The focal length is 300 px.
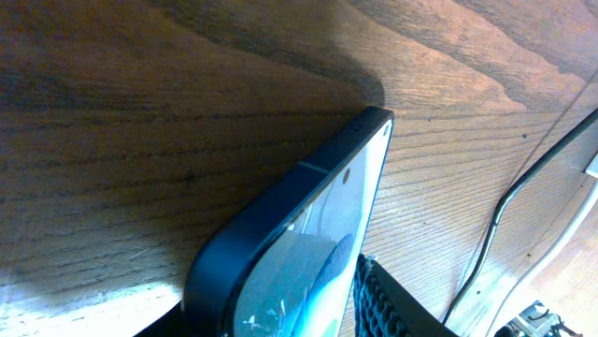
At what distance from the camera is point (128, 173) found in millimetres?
64

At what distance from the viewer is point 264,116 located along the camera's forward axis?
0.244 feet

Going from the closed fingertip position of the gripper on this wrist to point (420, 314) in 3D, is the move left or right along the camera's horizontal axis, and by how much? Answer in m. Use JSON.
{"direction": "right", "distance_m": 0.026}

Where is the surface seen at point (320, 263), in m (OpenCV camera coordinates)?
(0.005, 0.025, 0.080)

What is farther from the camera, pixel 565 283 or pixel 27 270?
pixel 565 283

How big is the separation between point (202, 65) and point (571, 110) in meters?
0.229

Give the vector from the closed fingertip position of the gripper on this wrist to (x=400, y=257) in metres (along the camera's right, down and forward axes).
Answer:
(0.054, 0.014, 0.066)

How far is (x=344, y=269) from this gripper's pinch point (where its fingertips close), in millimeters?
15

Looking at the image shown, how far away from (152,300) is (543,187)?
0.945ft

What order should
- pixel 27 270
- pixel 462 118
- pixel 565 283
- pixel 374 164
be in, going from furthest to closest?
pixel 565 283, pixel 462 118, pixel 374 164, pixel 27 270

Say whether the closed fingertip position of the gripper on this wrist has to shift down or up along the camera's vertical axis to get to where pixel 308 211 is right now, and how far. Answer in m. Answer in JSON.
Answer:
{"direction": "up", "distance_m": 0.025}

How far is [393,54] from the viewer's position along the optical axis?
0.087m

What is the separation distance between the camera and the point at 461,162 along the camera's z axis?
5.64 inches

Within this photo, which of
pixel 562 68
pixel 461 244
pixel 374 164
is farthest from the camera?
pixel 461 244

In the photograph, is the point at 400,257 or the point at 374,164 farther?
the point at 400,257

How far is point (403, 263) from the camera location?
0.168 meters

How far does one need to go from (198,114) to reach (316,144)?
0.115ft

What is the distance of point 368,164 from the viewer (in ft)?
0.283

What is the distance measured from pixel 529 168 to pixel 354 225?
173 millimetres

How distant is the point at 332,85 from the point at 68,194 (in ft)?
0.210

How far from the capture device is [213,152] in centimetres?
7.2

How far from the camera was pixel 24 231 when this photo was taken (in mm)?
59

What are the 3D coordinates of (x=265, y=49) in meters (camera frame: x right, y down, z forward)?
(-0.008, -0.026, 0.066)

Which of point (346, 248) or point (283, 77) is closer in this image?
point (283, 77)

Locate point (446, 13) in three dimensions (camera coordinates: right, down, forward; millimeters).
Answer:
(43, -46, 89)

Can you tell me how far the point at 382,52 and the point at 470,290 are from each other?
289mm

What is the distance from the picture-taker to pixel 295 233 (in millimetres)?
64
